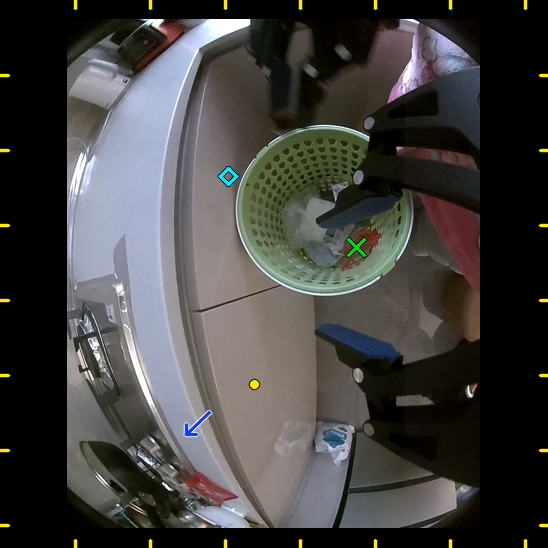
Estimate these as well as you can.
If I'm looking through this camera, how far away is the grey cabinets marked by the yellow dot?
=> Approximately 323 mm
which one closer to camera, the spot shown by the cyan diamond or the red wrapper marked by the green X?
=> The spot shown by the cyan diamond
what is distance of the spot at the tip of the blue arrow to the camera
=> Approximately 180 mm
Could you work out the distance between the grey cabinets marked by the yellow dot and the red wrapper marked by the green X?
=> Approximately 350 mm
